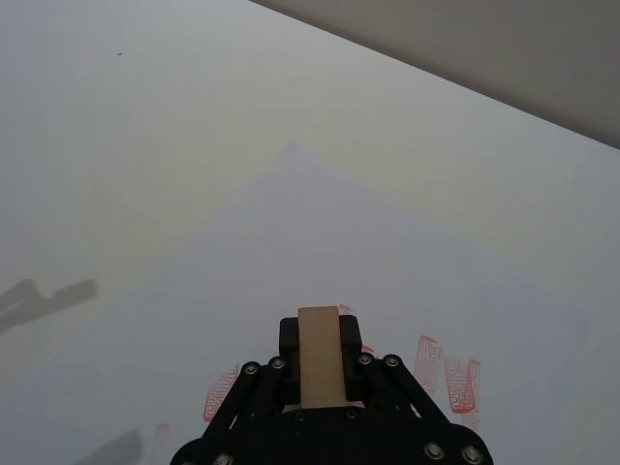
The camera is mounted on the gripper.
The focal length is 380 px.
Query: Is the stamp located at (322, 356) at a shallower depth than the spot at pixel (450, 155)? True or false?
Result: true
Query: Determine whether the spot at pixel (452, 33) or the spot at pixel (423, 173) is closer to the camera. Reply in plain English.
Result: The nearer one is the spot at pixel (423, 173).
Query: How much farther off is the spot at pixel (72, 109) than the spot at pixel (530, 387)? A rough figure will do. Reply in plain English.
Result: Around 8 cm deeper.
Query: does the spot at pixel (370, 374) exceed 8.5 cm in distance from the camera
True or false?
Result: true
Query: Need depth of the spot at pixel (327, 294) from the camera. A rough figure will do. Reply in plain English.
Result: 20 cm.
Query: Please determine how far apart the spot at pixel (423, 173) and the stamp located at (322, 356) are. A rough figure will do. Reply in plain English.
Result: It's about 14 cm.
